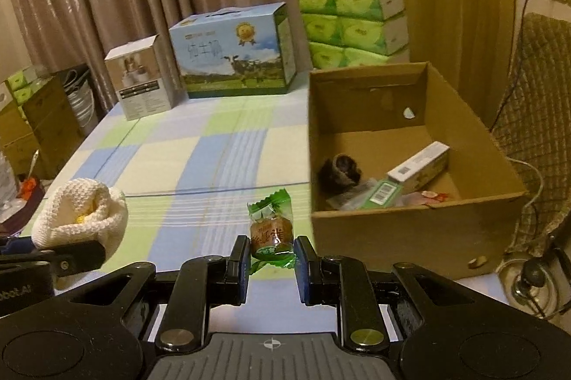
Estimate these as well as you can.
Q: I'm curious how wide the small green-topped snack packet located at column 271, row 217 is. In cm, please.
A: 2.0 cm
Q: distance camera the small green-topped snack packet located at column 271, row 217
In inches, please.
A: 5.9 in
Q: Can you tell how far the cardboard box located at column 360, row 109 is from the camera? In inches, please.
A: 22.4 in
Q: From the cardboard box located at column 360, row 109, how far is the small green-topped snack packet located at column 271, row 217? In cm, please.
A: 46.6 cm
